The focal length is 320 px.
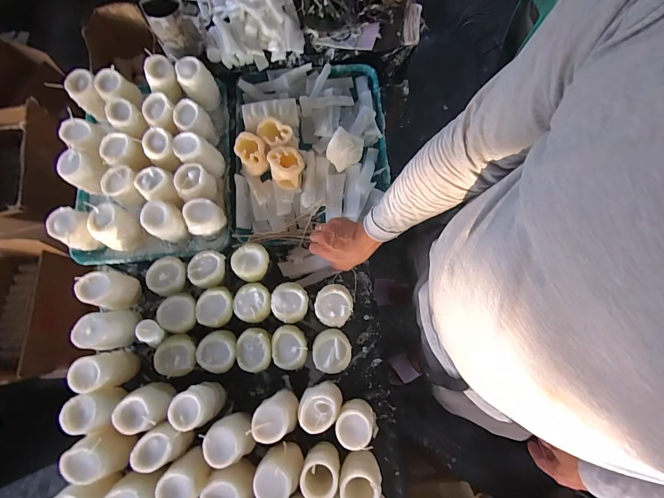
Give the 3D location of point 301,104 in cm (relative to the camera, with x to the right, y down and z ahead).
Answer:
(-7.1, -33.3, 73.5)

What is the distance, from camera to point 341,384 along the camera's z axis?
2.032 ft

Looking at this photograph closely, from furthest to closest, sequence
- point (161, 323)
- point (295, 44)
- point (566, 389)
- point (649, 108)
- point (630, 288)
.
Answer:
point (295, 44), point (161, 323), point (566, 389), point (630, 288), point (649, 108)

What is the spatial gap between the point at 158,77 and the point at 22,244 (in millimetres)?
692

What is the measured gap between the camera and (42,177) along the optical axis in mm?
990

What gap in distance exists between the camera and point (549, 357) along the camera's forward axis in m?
0.243

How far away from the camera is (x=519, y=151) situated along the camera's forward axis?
13.43 inches

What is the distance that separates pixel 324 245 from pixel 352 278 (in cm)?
12.5

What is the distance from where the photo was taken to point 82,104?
2.271 feet

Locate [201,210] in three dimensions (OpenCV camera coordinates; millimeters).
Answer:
(-252, -75, 618)

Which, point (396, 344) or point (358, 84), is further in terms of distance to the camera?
point (396, 344)

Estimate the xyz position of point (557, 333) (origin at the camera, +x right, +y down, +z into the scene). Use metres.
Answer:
(0.167, 0.062, 0.235)

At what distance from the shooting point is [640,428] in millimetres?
200

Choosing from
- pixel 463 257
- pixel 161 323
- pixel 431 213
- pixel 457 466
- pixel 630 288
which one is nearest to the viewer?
pixel 630 288

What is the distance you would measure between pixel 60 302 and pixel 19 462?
0.534 m

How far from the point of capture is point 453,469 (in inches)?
43.94

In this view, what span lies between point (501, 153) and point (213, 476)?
63.6cm

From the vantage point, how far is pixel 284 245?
0.688 metres

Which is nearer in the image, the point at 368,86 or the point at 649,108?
the point at 649,108

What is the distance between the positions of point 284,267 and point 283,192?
165mm

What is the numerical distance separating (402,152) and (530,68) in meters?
1.240

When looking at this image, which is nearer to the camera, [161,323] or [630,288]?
[630,288]

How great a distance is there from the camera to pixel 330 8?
730mm
